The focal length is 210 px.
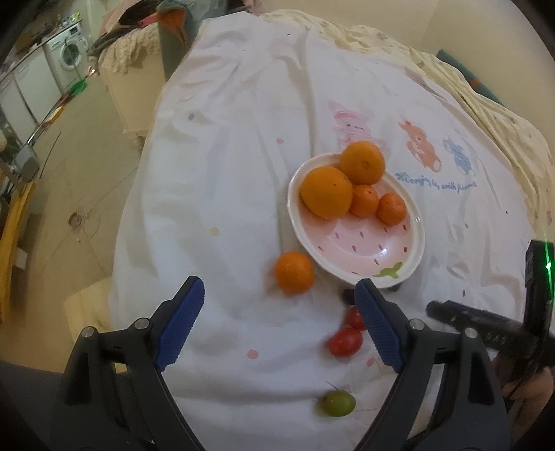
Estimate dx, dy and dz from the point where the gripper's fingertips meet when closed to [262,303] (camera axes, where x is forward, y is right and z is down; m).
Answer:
(0.069, -0.016, 0.045)

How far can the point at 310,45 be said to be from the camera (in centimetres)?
46.9

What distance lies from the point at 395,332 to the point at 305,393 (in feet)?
0.501

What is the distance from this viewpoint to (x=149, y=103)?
0.625 m

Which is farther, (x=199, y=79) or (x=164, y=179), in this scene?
(x=199, y=79)

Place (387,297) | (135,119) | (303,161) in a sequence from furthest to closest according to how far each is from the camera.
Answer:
(135,119)
(303,161)
(387,297)

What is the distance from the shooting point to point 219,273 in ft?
0.648

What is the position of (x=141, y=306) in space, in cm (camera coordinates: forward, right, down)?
(16.8, -13.6, 8.3)

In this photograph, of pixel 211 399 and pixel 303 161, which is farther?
pixel 303 161

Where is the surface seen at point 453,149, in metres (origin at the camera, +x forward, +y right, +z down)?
(0.398, 0.461, -0.194)

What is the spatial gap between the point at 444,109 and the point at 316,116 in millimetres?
616

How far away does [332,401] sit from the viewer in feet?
0.471

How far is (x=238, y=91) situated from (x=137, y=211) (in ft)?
0.865

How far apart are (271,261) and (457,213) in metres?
0.364

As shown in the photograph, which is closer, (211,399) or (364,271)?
(211,399)

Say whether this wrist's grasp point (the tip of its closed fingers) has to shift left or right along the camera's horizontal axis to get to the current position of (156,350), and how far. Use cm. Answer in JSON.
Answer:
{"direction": "left", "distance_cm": 4.4}

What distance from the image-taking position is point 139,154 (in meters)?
0.837

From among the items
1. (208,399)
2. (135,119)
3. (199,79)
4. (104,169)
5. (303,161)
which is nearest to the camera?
(208,399)

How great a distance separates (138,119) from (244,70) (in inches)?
24.01

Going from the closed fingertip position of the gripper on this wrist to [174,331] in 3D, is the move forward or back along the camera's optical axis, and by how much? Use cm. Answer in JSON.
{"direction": "back", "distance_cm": 5.8}

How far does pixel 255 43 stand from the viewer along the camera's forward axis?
44.9 cm

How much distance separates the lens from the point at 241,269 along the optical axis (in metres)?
0.206

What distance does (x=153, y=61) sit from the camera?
0.461 metres

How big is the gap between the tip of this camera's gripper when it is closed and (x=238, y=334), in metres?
0.093

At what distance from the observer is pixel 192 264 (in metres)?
0.194

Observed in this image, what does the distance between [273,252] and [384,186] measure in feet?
0.664

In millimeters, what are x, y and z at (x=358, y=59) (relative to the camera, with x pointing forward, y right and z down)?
(539, 275, -560)
